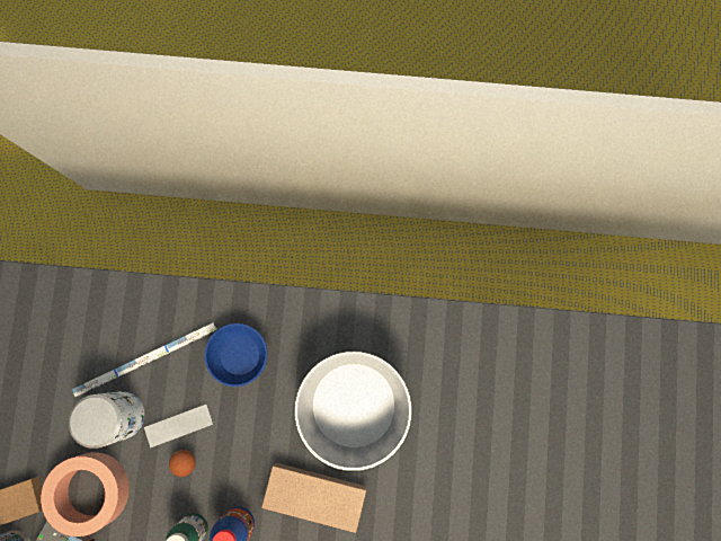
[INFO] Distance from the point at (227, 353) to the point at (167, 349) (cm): 9.4
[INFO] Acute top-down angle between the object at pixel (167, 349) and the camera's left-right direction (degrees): 26
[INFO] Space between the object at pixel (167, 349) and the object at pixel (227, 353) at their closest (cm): 1.5
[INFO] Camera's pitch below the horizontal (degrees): 82
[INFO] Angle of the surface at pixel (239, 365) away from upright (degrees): 90
